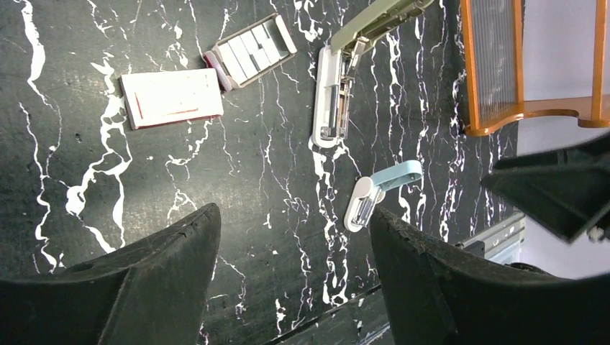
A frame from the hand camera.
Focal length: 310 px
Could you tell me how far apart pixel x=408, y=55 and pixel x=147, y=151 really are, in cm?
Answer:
34.3 cm
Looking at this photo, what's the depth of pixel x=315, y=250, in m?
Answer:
0.352 m
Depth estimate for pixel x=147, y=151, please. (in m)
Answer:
0.240 m
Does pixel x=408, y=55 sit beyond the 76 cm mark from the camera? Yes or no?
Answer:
no
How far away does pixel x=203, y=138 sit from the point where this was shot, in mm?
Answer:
265 mm
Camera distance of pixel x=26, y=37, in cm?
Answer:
19.3 cm
